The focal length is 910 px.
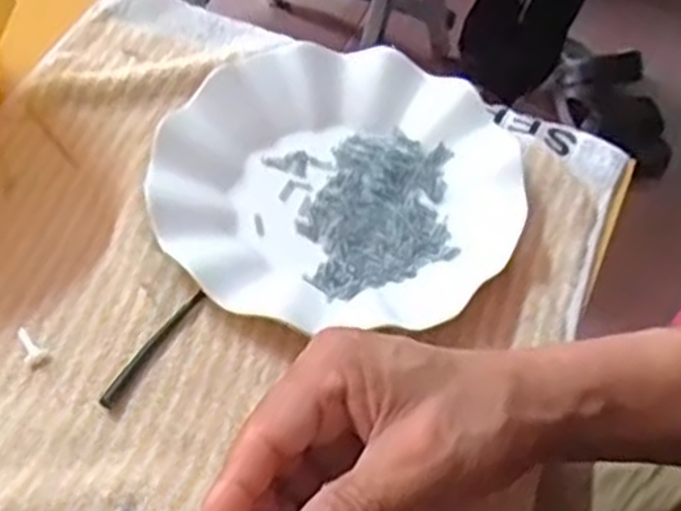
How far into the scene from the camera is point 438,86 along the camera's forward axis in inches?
19.90

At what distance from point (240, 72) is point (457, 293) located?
0.174m

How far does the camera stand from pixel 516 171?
1.538 ft

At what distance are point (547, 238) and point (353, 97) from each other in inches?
5.19

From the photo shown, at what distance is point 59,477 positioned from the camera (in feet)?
1.219

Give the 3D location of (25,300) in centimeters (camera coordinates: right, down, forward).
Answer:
(-15.0, 2.2, 43.0)

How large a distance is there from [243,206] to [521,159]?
0.145 metres

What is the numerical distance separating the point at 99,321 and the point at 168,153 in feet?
0.307

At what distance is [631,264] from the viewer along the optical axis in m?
1.141

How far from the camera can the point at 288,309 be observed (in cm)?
42.2

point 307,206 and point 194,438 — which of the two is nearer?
point 194,438

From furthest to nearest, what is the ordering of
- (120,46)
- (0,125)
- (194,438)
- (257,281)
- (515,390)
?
1. (120,46)
2. (0,125)
3. (257,281)
4. (194,438)
5. (515,390)

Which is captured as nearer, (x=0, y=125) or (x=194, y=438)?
(x=194, y=438)

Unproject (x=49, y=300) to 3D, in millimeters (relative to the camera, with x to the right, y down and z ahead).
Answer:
(-139, 22, 430)

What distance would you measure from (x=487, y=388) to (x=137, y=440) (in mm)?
160

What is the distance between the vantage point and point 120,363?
411 mm

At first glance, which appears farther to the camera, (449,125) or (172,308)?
(449,125)

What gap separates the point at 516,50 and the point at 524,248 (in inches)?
31.67

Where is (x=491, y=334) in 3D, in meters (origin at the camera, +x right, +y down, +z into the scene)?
(0.069, 0.037, 0.419)

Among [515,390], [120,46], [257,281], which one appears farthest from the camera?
[120,46]

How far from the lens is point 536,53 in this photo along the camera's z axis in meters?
1.205

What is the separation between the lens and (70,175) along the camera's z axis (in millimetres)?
477

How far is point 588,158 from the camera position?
1.657ft
